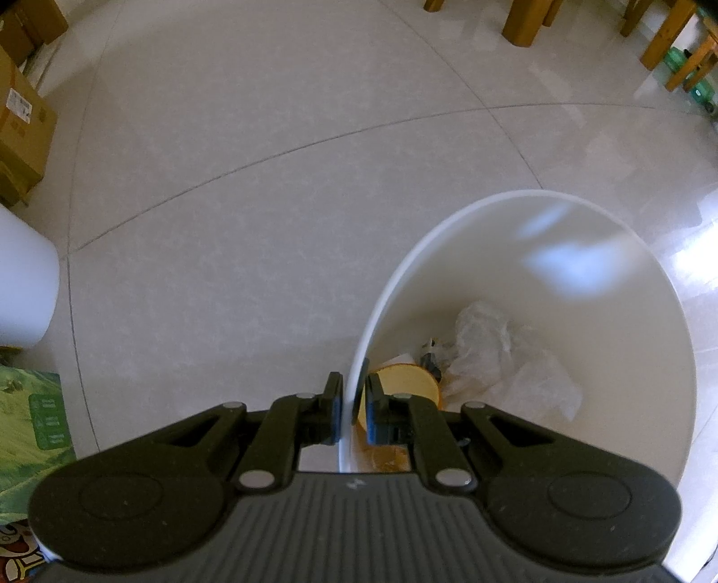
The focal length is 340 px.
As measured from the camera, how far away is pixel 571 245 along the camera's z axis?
7.56 inches

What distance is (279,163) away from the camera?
46.4 cm

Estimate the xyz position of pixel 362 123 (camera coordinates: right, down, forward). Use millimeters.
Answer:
(11, -288, 489)

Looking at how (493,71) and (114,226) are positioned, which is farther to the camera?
(493,71)

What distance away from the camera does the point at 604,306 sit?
205 millimetres

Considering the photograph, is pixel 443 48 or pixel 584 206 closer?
pixel 584 206

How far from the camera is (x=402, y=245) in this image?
44.2 cm

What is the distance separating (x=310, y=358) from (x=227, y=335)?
0.111 meters

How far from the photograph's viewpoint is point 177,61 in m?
0.531

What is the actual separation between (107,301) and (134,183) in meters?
0.204

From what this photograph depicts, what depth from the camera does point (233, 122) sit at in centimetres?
48.4

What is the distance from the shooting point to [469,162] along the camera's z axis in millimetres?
480

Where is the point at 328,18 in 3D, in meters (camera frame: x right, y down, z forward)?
(-0.062, -0.655, 0.570)

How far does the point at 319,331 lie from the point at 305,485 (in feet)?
1.152

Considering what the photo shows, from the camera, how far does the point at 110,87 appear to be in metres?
0.518

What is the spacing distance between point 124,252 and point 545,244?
0.532 metres

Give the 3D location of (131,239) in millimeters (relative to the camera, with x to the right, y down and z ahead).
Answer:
(-343, -97, 428)

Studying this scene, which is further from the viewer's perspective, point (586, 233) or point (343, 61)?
point (343, 61)

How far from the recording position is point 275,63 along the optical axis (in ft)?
1.714

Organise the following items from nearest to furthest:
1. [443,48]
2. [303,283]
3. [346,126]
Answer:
[303,283], [346,126], [443,48]

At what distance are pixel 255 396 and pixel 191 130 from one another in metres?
0.452

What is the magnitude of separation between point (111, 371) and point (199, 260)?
8.26 inches

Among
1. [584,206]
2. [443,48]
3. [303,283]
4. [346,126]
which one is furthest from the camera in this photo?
[443,48]
